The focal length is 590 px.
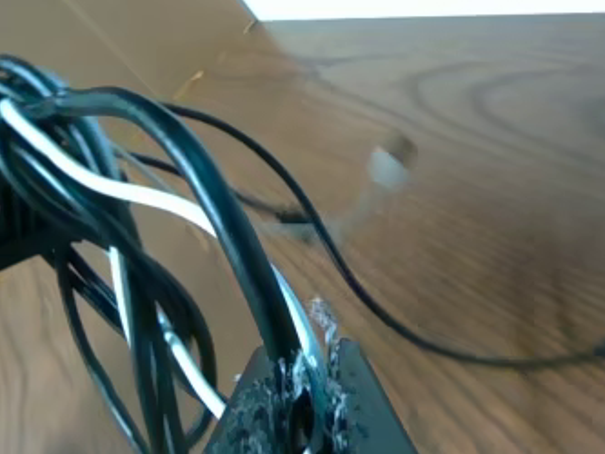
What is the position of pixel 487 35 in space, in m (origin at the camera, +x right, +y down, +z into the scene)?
(0.175, -0.181, 0.545)

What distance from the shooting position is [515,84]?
474 millimetres

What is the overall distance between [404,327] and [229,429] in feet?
1.060

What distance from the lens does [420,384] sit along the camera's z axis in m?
0.347

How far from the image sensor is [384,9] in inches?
27.42

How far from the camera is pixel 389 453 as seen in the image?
6.3cm

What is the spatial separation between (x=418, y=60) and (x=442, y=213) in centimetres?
22.8

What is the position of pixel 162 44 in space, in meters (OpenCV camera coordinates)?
(-0.230, -0.300, 0.947)

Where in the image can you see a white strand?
[182,207]

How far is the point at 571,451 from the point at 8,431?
533 mm

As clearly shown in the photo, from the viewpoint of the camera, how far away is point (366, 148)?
0.543 meters

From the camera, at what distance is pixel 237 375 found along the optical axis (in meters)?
0.448

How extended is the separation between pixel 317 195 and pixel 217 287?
12.3 cm

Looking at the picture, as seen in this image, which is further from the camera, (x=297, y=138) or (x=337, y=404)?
(x=297, y=138)

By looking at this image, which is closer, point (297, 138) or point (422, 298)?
point (422, 298)

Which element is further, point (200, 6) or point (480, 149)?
point (200, 6)

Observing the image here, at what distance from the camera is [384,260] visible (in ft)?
1.416

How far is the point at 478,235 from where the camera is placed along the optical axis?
1.290 feet
